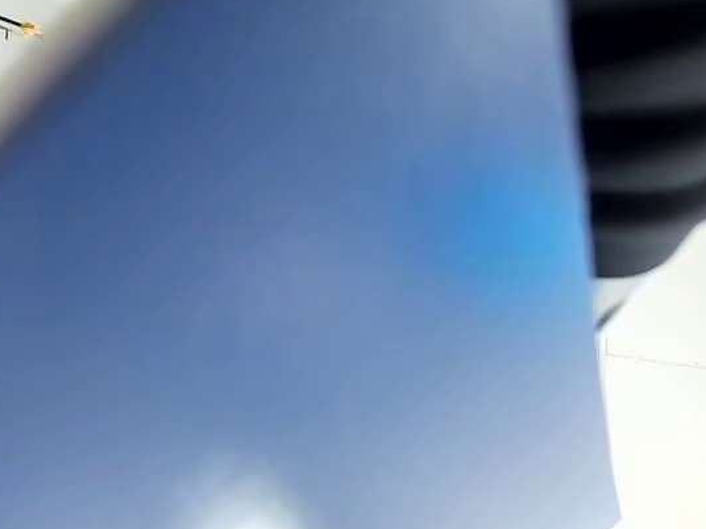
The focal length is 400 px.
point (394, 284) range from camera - 49 millimetres
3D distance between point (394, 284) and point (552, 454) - 91 millimetres
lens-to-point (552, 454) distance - 107 millimetres
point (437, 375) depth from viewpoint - 56 millimetres
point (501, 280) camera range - 65 millimetres
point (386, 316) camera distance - 49 millimetres
